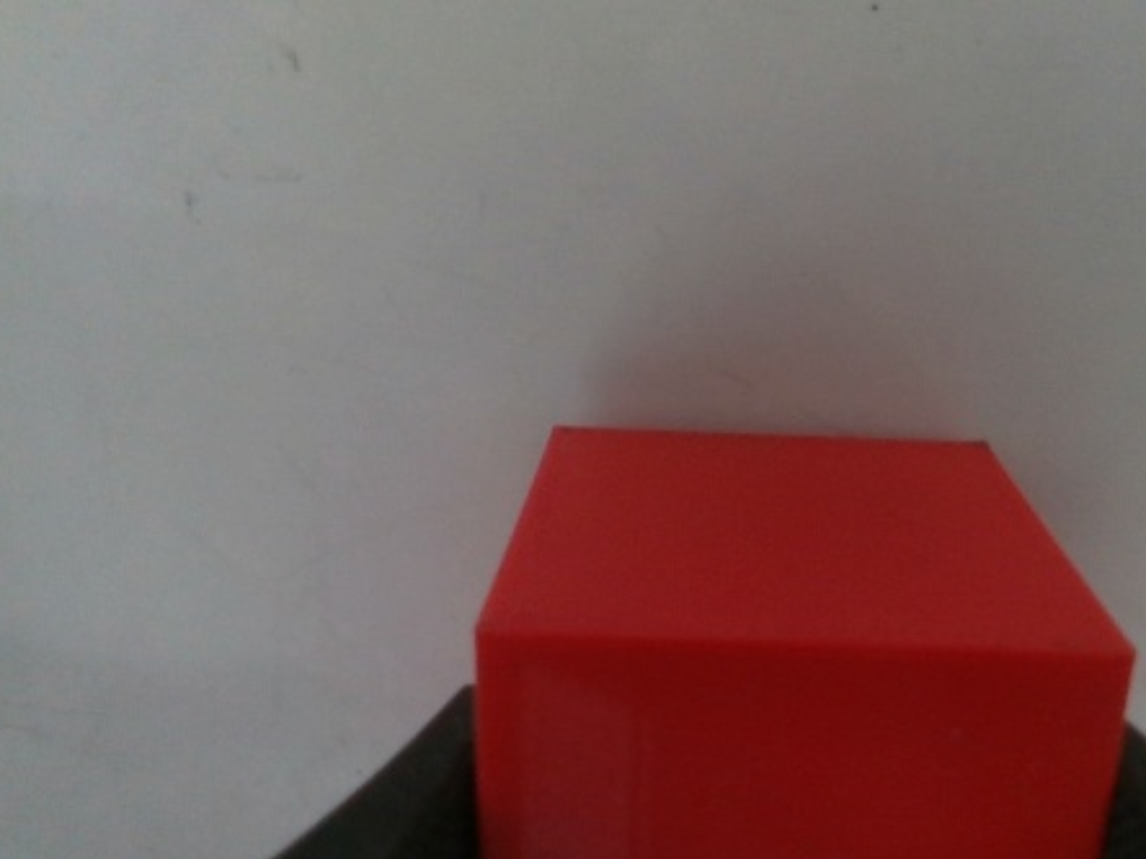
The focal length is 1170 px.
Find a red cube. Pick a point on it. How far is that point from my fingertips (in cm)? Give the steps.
Where the fingertips would meet: pixel (770, 775), depth ≈ 11.9 cm
Red cube: pixel (796, 684), depth ≈ 9.0 cm
Forward = object depth − fingertip depth = 9.0 − 11.9 = -2.9 cm
Right of the fingertips ≈ 0.0 cm
Down from the fingertips ≈ -1.5 cm
Total distance = √(forward² + right² + down²) = √((-2.9)² + 0.0² + (-1.5)²) = 3.3 cm
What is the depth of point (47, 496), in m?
0.150
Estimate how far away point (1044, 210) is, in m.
0.133
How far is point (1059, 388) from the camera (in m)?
0.138
